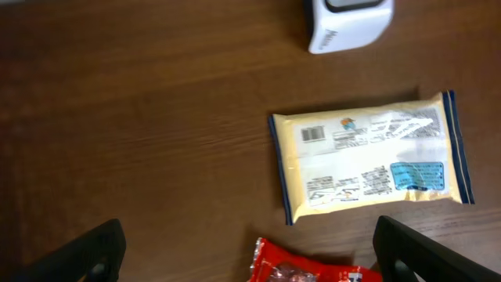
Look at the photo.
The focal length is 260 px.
Which way, right or left, should you tell someone standing in front of the camera and facing it to turn so the yellow packet seen at 368,156 is straight ahead?
A. right
B. left
Answer: B
Were the yellow packet seen at 368,156 moved across to the gripper's other side, would it appear right of the gripper in the image?
A. yes
B. no
Answer: B
